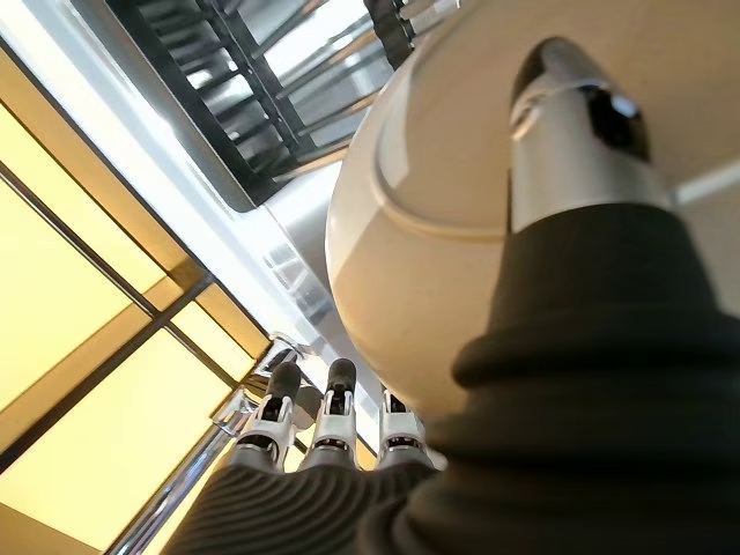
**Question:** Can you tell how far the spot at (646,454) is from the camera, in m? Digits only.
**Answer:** 0.041

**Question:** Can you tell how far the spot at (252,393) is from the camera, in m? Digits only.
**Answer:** 0.376

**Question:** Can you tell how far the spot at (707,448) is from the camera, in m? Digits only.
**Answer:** 0.040

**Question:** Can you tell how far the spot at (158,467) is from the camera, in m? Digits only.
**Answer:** 0.363

